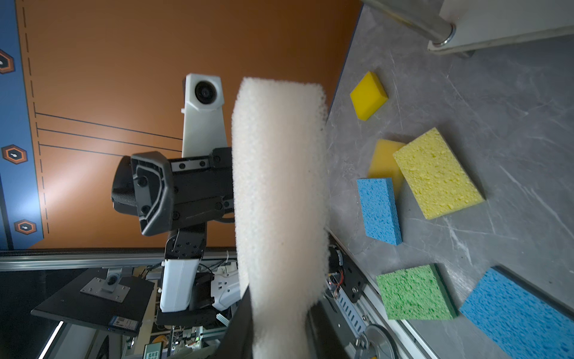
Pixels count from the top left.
The breadth of the blue rectangular sponge located at (375, 188) is about 7 centimeters.
Along the camera's viewing axis, the blue rectangular sponge located at (375, 188) is 40 centimeters out.
From the camera's viewpoint, the closer of the yellow sponge located at (445, 191) and the pale sponge located at (279, 111) is the pale sponge.
